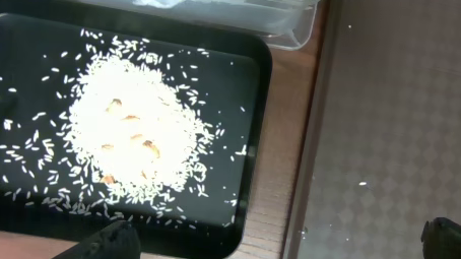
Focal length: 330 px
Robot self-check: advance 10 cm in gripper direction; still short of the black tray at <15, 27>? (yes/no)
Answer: yes
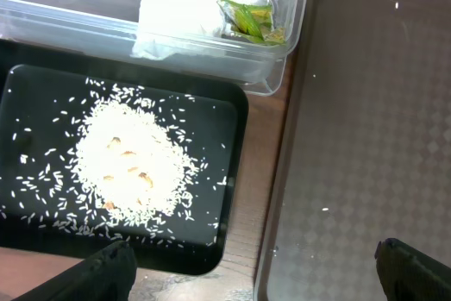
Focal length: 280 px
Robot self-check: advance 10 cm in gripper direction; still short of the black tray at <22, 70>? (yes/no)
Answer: yes
